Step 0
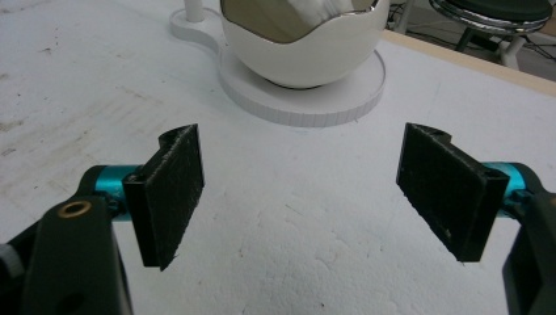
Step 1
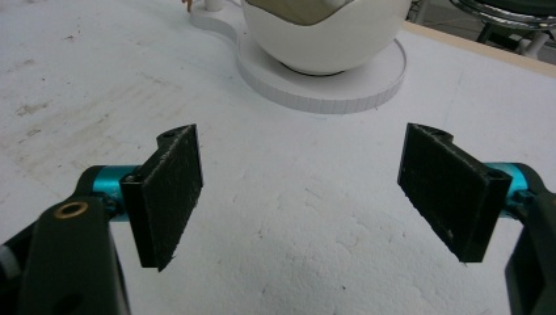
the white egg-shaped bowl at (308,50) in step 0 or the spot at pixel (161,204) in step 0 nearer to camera It's the spot at pixel (161,204) in step 0.
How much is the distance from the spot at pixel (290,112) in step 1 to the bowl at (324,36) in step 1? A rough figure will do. 67 mm
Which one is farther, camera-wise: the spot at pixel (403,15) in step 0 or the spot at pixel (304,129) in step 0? The spot at pixel (403,15) in step 0 is more distant.
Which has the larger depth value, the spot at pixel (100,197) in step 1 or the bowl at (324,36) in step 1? I think the bowl at (324,36) in step 1.
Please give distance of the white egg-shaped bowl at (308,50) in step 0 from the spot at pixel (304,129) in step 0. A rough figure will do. About 67 mm.
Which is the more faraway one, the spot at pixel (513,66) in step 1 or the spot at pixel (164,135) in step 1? I think the spot at pixel (513,66) in step 1.
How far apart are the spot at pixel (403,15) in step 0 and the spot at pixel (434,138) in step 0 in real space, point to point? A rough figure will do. Best guess: 1805 mm.
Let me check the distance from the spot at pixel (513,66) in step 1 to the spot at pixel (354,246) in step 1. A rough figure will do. Approximately 286 mm.
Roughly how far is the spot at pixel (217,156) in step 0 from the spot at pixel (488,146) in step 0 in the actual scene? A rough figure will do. About 226 mm apart.
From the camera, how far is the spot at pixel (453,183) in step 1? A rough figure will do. The depth is 83 mm.
